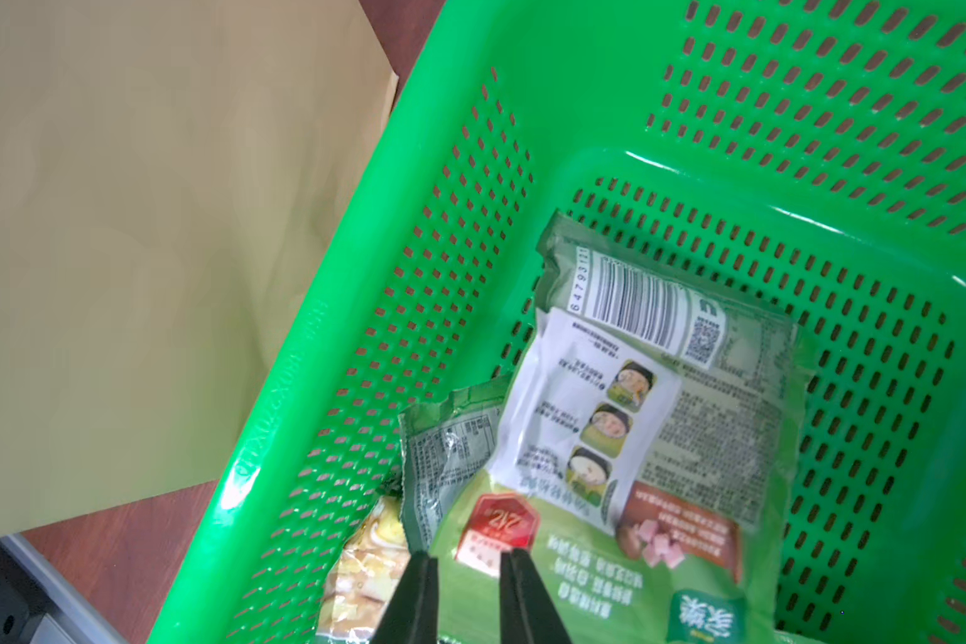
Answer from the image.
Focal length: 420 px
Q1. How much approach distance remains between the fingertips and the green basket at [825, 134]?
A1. Approximately 11.0 cm.

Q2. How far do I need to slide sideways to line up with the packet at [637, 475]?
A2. Right by 5.6 cm.

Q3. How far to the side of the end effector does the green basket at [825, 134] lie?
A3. Right by 12.9 cm.

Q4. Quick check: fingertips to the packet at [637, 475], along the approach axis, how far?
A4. Approximately 5.2 cm.

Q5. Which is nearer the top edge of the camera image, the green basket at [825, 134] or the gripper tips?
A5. The green basket at [825, 134].

